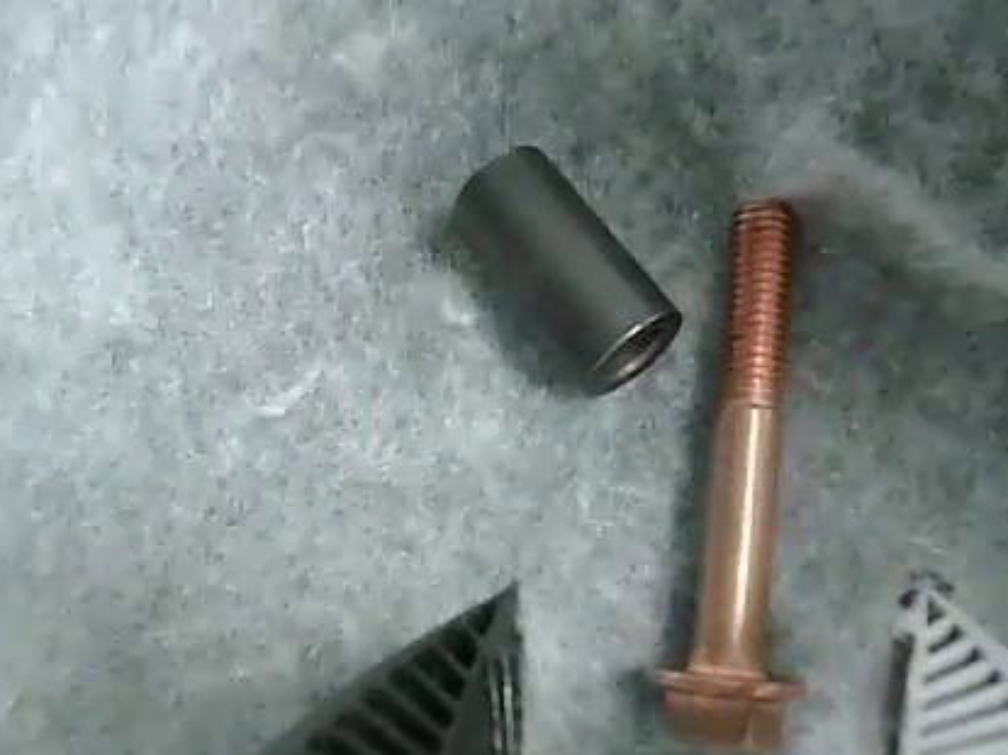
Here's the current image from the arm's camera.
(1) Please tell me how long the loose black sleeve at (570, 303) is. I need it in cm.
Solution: Maybe 3.6 centimeters.
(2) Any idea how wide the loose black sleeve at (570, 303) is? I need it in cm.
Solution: 1.7 centimeters or so.
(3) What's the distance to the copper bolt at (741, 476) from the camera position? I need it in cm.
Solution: About 14.8 centimeters.
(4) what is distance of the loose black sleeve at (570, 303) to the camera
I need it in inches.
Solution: I'd say 6.0 inches.
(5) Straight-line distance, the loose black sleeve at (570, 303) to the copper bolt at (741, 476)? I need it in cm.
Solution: Somewhere around 3.3 centimeters.
